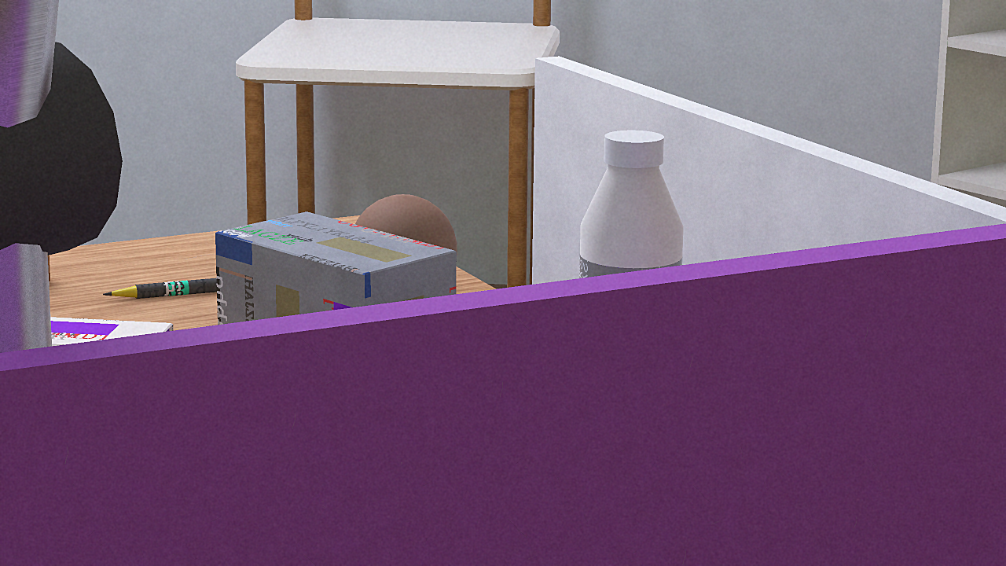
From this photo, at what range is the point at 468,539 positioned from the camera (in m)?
0.84

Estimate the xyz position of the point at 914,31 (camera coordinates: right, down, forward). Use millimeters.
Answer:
(659, -403, 3502)

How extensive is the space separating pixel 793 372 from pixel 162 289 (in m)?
0.57

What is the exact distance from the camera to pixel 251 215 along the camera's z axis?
3.16 m

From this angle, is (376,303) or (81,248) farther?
(81,248)

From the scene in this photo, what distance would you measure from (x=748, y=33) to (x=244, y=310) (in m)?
2.40

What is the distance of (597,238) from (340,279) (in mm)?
149

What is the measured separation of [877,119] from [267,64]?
41.11 inches

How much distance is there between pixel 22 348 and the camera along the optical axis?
88.5 cm

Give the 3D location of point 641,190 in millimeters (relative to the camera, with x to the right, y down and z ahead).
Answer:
(69, -46, 1094)

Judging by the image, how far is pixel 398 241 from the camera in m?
1.21

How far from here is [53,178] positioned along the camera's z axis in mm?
868

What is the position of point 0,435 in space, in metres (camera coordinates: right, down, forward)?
(-0.171, 0.052, 0.744)

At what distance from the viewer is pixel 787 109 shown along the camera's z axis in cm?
355.7

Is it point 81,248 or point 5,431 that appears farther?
point 81,248

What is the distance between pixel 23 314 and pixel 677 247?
359mm

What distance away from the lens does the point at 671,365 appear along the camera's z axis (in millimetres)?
863

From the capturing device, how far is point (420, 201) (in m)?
1.34

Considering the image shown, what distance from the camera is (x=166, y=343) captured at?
0.77 meters

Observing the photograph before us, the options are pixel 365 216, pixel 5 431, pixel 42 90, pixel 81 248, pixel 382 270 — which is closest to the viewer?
pixel 5 431

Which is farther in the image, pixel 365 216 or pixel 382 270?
pixel 365 216

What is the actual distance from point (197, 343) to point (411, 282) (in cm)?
40.7

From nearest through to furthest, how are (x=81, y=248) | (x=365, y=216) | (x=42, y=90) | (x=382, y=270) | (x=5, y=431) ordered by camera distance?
1. (x=5, y=431)
2. (x=42, y=90)
3. (x=382, y=270)
4. (x=365, y=216)
5. (x=81, y=248)
